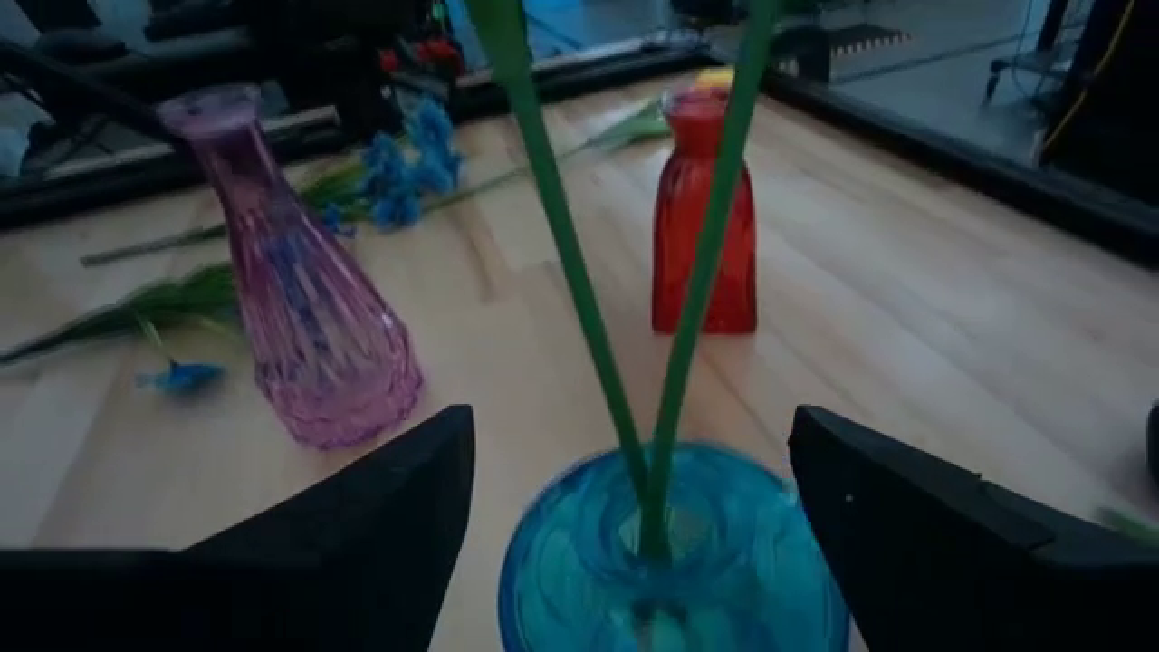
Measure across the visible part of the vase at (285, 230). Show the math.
Physical span ≈ 14.7 cm
Endpoints: (233, 85), (361, 439)
Span in pixels = √((361 − 233)² + (439 − 85)²) = 376 px
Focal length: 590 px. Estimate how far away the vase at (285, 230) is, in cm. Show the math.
Distance = focal length × physical span ÷ span in pixels = 590 × 14.7 ÷ 376 = 23.1 cm
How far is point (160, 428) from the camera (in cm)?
28.7
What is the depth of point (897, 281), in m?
0.305
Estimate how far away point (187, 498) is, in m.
0.249
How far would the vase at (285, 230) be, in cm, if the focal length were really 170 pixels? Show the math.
Distance = focal length × physical span ÷ span in pixels = 170 × 14.7 ÷ 376 = 6.6 cm
